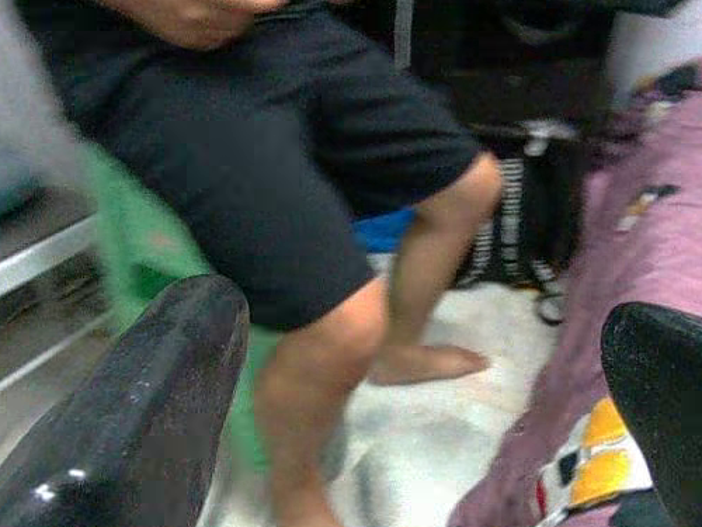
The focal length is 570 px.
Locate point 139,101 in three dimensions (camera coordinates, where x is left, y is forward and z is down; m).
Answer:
(0.216, 0.602, -0.165)

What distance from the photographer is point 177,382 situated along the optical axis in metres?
0.069

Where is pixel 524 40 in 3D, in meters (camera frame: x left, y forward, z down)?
(-0.310, 1.003, -0.398)

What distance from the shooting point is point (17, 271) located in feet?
2.784

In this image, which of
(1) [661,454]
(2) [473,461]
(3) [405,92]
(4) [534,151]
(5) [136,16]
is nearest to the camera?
(1) [661,454]

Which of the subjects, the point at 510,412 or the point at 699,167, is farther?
the point at 510,412

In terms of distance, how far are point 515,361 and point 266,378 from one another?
61.8 centimetres

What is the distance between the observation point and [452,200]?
83.8cm

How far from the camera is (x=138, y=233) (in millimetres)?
879

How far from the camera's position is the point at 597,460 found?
1.682 ft

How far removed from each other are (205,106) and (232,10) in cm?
9.8

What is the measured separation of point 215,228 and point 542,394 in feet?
1.805

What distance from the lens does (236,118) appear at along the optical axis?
608mm

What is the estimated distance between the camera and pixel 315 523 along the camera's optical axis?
2.624ft

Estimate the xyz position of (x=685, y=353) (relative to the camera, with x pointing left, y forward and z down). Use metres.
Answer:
(-0.046, 0.075, 0.013)

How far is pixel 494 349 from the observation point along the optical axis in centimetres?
114.4

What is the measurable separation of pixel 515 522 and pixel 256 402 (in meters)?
0.341

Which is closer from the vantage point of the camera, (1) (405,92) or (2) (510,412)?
(1) (405,92)

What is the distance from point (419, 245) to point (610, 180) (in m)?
0.493

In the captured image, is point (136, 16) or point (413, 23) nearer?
point (136, 16)

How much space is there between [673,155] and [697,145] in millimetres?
50

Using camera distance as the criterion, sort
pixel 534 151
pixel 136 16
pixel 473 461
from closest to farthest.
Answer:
pixel 136 16 → pixel 473 461 → pixel 534 151

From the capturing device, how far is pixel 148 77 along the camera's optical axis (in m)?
0.598
